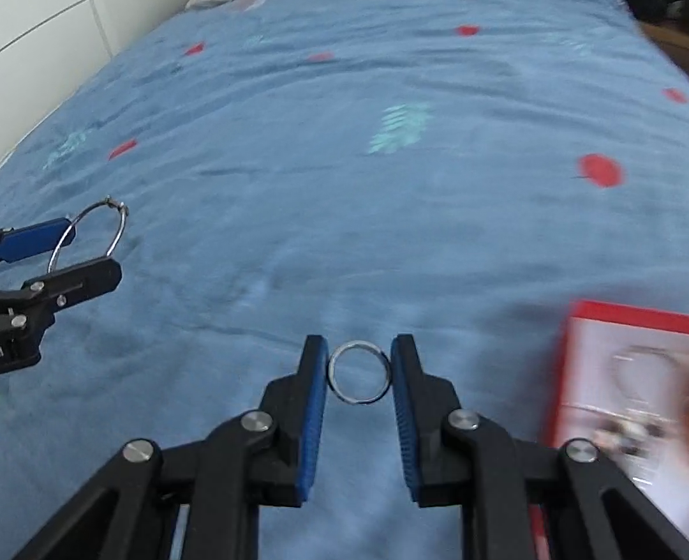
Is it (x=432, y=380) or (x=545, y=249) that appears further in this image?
(x=545, y=249)

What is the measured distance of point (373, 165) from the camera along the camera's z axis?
0.33 m

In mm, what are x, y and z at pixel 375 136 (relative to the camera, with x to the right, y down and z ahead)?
(29, -136, 354)

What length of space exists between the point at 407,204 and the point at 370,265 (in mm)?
65

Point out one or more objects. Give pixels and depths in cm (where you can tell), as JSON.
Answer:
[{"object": "silver bangle", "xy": [642, 366]}, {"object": "red-rimmed jewelry box", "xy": [683, 323], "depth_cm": 16.5}, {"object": "small silver ring", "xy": [358, 398]}]

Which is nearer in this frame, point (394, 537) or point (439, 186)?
point (394, 537)

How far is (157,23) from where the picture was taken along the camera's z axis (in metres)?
1.29

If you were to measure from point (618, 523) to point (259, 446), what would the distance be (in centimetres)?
7.5

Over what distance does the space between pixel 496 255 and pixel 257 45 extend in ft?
1.87

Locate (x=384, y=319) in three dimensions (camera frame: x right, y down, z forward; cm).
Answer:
(2.4, 2.4, 23.4)

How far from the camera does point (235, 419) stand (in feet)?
0.27

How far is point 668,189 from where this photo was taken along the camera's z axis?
259mm

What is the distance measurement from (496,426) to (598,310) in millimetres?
155

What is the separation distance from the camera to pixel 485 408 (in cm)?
19.2

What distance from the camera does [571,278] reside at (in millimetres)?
229

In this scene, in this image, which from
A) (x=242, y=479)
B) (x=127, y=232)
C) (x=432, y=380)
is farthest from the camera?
(x=127, y=232)

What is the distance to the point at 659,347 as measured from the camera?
184mm

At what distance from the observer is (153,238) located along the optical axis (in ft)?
1.02
